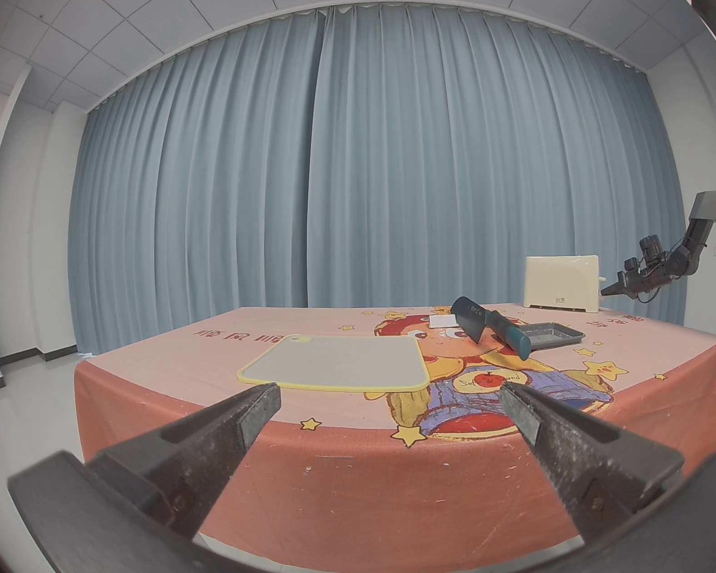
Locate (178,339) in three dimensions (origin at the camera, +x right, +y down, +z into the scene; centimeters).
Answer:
(-37.5, 11.4, 42.2)

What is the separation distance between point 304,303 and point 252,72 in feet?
5.304

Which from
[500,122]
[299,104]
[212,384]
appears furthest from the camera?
[299,104]

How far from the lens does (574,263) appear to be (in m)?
0.483

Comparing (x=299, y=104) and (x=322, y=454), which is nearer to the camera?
(x=322, y=454)

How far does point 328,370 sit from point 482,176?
1279 millimetres

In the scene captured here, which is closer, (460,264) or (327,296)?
(460,264)

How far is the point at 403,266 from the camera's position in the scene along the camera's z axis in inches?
47.00

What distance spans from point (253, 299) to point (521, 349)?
1.346 metres

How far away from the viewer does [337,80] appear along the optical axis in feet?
3.727

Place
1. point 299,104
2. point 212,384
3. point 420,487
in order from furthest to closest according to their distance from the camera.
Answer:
point 299,104 → point 212,384 → point 420,487

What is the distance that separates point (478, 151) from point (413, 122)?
402 millimetres

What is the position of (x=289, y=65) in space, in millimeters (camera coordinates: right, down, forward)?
(-498, -1454, 1153)

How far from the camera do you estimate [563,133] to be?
963mm

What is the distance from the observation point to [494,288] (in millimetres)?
1131

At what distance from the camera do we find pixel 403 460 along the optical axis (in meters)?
0.162

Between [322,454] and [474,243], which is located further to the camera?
[474,243]

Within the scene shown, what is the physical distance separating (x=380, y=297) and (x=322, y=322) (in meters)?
0.685

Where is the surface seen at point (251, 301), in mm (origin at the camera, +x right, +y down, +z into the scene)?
(-624, 93, 1327)

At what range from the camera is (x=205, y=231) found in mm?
1340

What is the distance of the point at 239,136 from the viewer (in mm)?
1216

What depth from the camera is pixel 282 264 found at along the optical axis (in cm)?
126.2

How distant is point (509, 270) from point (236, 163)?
1721 millimetres
